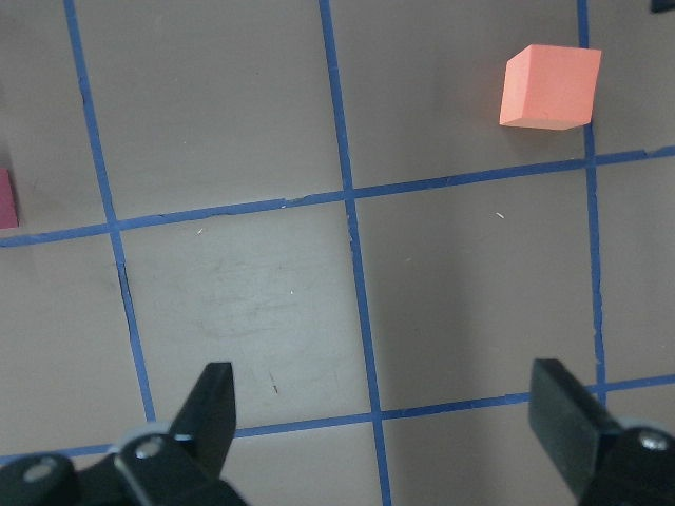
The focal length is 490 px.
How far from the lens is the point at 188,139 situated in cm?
48.3

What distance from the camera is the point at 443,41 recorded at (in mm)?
470

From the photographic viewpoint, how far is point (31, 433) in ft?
1.74

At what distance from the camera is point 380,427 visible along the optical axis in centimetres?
52.8

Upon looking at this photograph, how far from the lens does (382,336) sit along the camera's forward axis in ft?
1.68

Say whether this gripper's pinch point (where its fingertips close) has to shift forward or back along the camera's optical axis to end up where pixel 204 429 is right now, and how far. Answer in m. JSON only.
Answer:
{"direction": "back", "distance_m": 0.046}

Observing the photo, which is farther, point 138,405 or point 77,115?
point 138,405

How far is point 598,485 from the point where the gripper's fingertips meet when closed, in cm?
8.5

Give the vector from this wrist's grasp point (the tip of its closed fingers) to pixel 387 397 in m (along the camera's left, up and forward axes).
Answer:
(-0.032, -0.117, 0.364)

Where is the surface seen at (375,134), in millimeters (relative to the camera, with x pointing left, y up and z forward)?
(-29, 114, 482)

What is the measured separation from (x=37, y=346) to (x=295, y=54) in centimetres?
40.1

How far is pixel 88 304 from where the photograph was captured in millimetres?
508

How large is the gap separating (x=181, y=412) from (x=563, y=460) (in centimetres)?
9.3

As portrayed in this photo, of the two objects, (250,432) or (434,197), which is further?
(250,432)

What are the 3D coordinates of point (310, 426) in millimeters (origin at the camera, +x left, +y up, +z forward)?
(38, -188, 528)

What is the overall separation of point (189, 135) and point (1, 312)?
0.27 meters

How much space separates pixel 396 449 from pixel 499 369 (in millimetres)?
141

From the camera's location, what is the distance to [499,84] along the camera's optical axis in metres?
0.48

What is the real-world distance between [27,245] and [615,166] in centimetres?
59.5

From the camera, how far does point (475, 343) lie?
514 millimetres

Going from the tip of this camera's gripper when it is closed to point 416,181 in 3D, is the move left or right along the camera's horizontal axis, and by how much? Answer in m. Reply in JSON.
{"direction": "right", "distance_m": 0.058}

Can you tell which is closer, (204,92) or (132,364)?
(204,92)

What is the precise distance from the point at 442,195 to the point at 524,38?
16.7cm

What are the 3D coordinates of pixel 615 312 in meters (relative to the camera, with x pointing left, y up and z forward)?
(-0.279, -0.064, 0.509)

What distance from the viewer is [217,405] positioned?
0.411 feet
